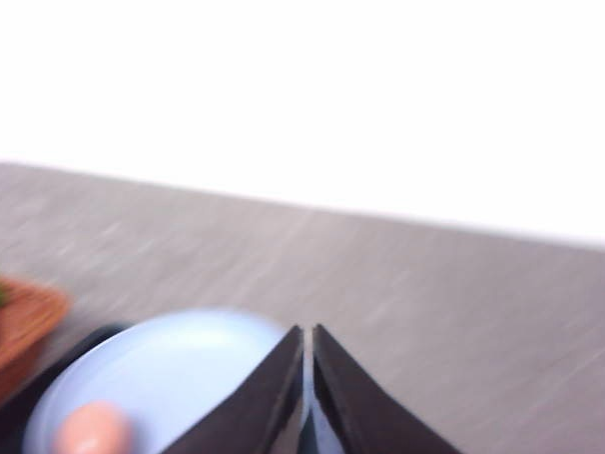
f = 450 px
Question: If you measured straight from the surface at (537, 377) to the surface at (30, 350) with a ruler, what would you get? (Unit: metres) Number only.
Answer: 0.445

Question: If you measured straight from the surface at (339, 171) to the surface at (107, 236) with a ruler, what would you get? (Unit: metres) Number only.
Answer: 0.358

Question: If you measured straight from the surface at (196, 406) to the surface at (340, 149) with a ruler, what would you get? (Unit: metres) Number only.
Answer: 0.453

